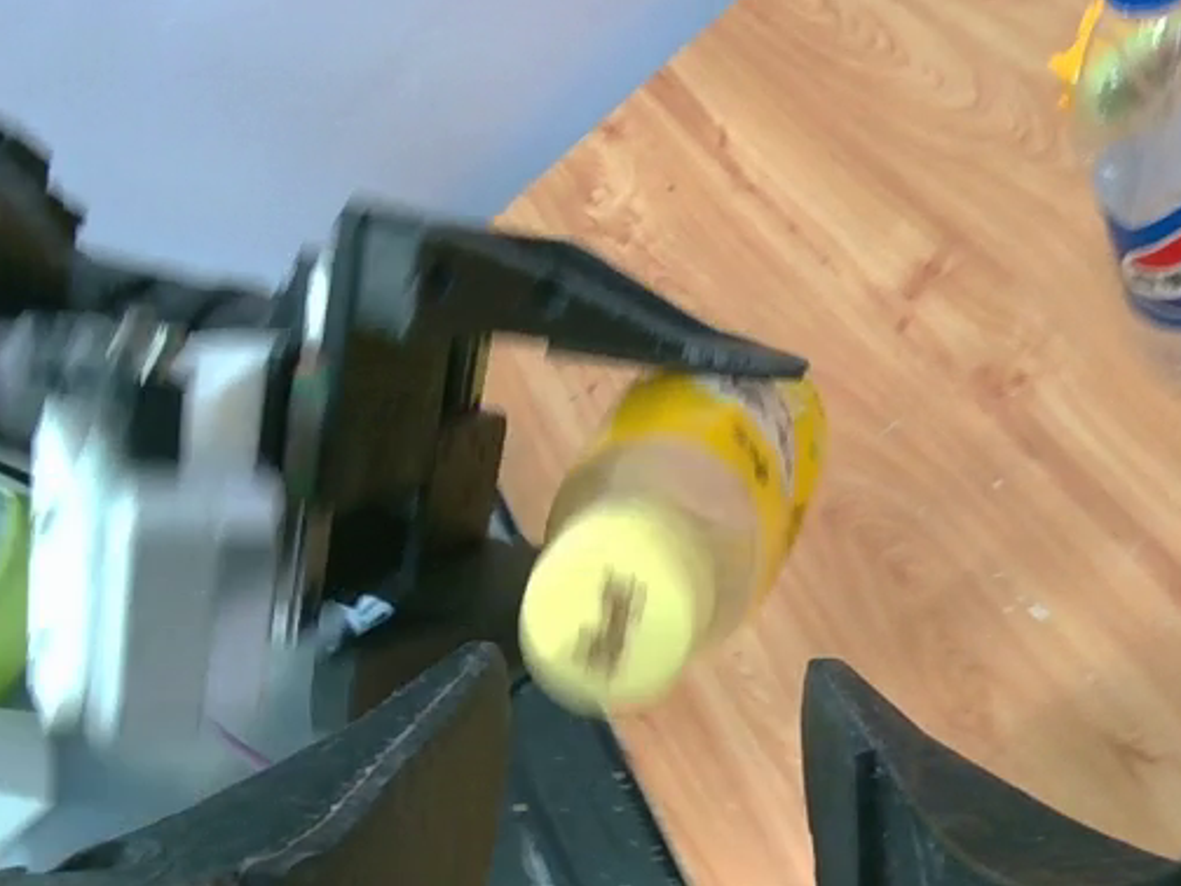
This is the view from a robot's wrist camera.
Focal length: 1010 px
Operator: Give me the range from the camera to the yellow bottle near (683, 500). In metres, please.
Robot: 0.18 m
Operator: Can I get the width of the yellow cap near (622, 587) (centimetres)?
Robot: 3 cm
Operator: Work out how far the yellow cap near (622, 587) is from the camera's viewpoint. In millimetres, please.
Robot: 161 mm
